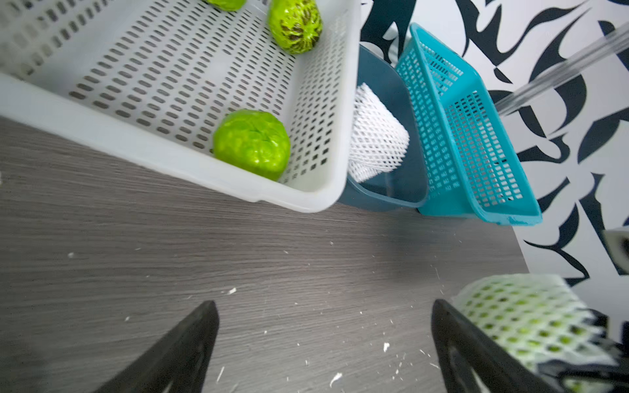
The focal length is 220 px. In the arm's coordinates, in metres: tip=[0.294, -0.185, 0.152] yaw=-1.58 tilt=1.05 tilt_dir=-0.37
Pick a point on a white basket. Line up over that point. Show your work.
White basket: at (138, 72)
Going straight down, the gripper lands at: (240, 312)
Offset right in the picture ≈ -0.134 m
Offset up in the picture ≈ 0.199 m
Picture right, in the arm's axes = (cos(yaw), sin(yaw)) = (cos(-1.58), sin(-1.58)) = (-0.009, -1.000)
Picture up, in the arm's axes = (-sin(yaw), cos(yaw)) = (1.000, -0.009)
Move = offset right * picture right + offset up * picture up = -0.134 * (-0.009, -1.000) + 0.199 * (1.000, -0.009) = (0.200, 0.132) m
Goal = tip + move = (0.294, -0.185) + (0.200, 0.132) = (0.494, -0.053) m
Distance to move = sqrt(0.200^2 + 0.132^2) = 0.240 m
Lined up before moving (within 0.02 m)? 0.240 >= 0.02, so no
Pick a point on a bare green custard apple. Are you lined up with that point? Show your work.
Bare green custard apple: at (295, 23)
Going straight down, the gripper lands at: (240, 312)
Offset right in the picture ≈ 0.004 m
Offset up in the picture ≈ 0.314 m
Picture right, in the arm's axes = (cos(yaw), sin(yaw)) = (cos(-1.58), sin(-1.58)) = (-0.009, -1.000)
Picture up, in the arm's axes = (-sin(yaw), cos(yaw)) = (1.000, -0.009)
Move = offset right * picture right + offset up * picture up = 0.004 * (-0.009, -1.000) + 0.314 * (1.000, -0.009) = (0.314, -0.007) m
Goal = tip + move = (0.294, -0.185) + (0.314, -0.007) = (0.608, -0.192) m
Distance to move = sqrt(0.314^2 + (-0.007)^2) = 0.314 m
Lined up (within 0.02 m)? 0.314 >= 0.02, so no
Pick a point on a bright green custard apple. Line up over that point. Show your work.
Bright green custard apple: at (252, 141)
Going straight down, the gripper lands at: (240, 312)
Offset right in the picture ≈ -0.027 m, ignoring height (the point only appears right of the landing spot because of the viewpoint)
Offset up in the picture ≈ 0.121 m
Picture right, in the arm's axes = (cos(yaw), sin(yaw)) = (cos(-1.58), sin(-1.58)) = (-0.009, -1.000)
Picture up, in the arm's axes = (-sin(yaw), cos(yaw)) = (1.000, -0.009)
Move = offset right * picture right + offset up * picture up = -0.027 * (-0.009, -1.000) + 0.121 * (1.000, -0.009) = (0.121, 0.026) m
Goal = tip + move = (0.294, -0.185) + (0.121, 0.026) = (0.415, -0.159) m
Distance to move = sqrt(0.121^2 + 0.026^2) = 0.124 m
Lined up before moving (within 0.02 m)? 0.124 >= 0.02, so no
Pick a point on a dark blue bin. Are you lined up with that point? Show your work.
Dark blue bin: at (398, 189)
Going straight down, the gripper lands at: (240, 312)
Offset right in the picture ≈ 0.211 m
Offset up in the picture ≈ 0.160 m
Picture right, in the arm's axes = (cos(yaw), sin(yaw)) = (cos(-1.58), sin(-1.58)) = (-0.009, -1.000)
Picture up, in the arm's axes = (-sin(yaw), cos(yaw)) = (1.000, -0.009)
Move = offset right * picture right + offset up * picture up = 0.211 * (-0.009, -1.000) + 0.160 * (1.000, -0.009) = (0.158, -0.212) m
Goal = tip + move = (0.294, -0.185) + (0.158, -0.212) = (0.452, -0.397) m
Distance to move = sqrt(0.158^2 + (-0.212)^2) = 0.264 m
Lined up (within 0.02 m)? 0.264 >= 0.02, so no
